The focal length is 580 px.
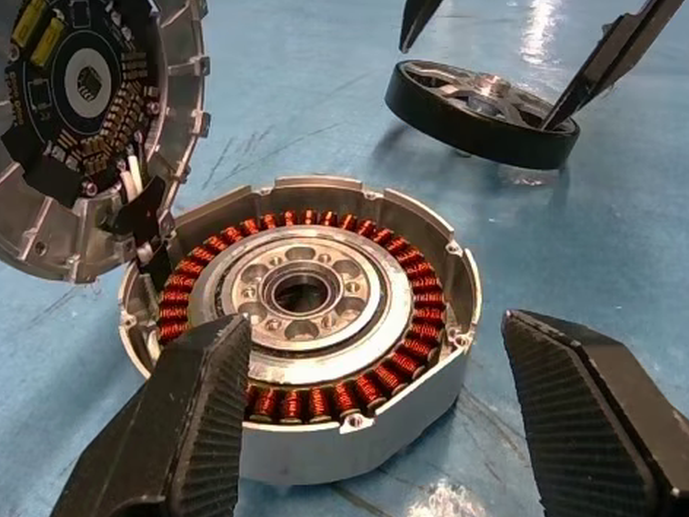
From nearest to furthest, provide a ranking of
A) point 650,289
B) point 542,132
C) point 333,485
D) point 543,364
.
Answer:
point 543,364 → point 333,485 → point 650,289 → point 542,132

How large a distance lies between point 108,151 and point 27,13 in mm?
35

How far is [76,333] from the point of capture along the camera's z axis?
16.1 cm

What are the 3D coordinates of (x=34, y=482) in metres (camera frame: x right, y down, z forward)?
(-0.070, 0.051, 0.126)

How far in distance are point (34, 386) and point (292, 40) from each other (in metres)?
0.275

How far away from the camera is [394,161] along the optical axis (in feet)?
0.851

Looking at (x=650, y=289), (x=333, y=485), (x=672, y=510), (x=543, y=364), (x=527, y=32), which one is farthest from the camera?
(x=527, y=32)

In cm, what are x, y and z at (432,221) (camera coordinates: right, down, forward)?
(2.3, -1.0, 15.2)

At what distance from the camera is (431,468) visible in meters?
0.129

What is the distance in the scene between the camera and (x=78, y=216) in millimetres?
119

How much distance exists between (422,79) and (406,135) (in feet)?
0.104

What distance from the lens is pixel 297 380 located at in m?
0.120

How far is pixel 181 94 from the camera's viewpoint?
14.7 centimetres

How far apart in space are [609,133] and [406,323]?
0.178 m

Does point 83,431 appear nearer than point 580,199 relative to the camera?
Yes

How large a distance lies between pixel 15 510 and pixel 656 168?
24.6cm

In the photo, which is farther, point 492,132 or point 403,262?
point 492,132

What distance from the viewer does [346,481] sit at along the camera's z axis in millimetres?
128

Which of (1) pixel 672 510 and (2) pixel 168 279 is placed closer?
(1) pixel 672 510

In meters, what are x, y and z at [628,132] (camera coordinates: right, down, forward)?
(0.126, -0.056, 0.260)

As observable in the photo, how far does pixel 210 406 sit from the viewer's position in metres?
0.079

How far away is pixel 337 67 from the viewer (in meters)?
0.328

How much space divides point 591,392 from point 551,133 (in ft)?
0.557
